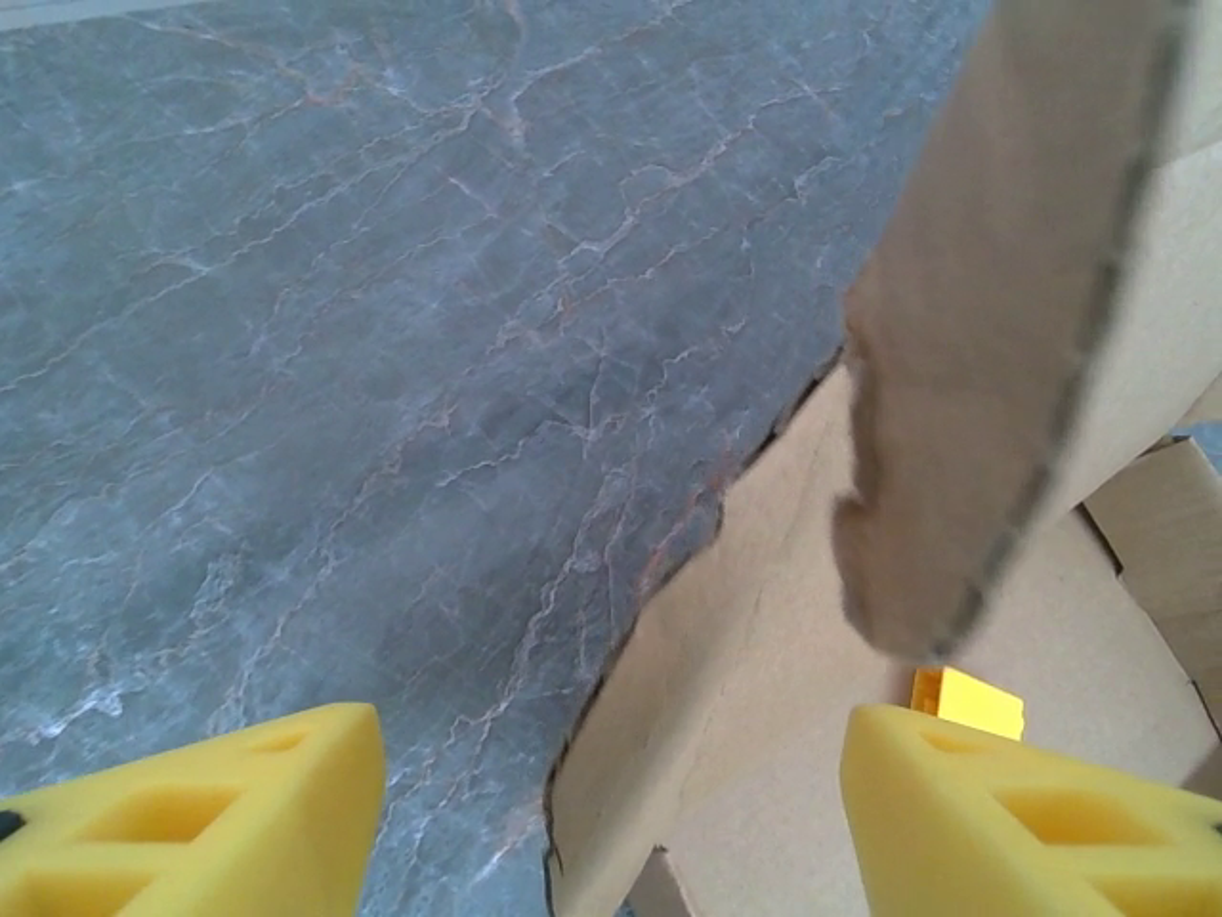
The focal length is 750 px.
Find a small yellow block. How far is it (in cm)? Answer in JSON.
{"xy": [951, 696], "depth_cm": 27.5}
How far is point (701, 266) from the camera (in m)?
0.320
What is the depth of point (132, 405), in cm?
22.8
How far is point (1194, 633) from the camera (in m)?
0.333
